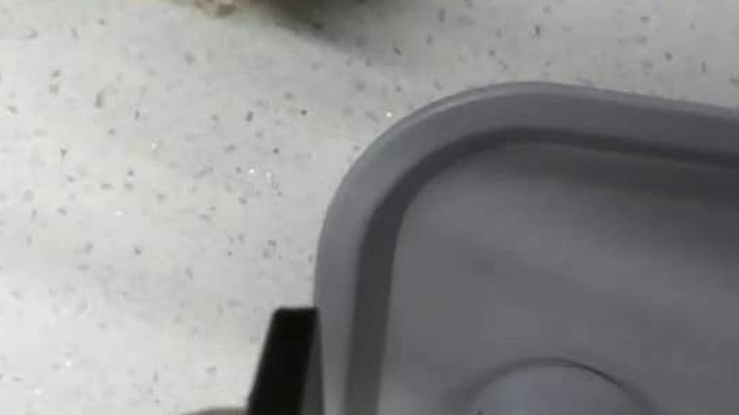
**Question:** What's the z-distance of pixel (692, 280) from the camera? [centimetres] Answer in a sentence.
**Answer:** Pixel (692, 280) is at a depth of 27.5 cm.

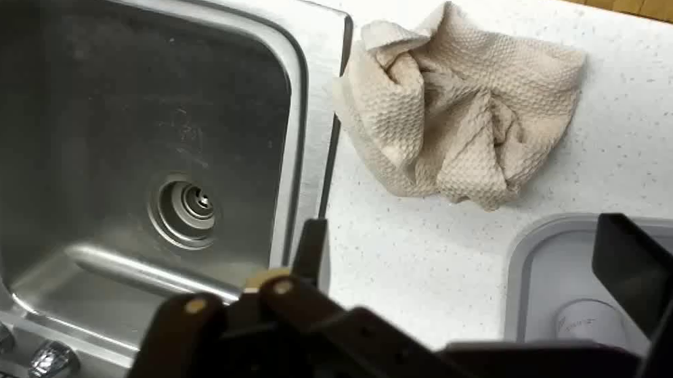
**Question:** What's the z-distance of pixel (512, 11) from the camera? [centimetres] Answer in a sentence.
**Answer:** Pixel (512, 11) is at a depth of 35.9 cm.

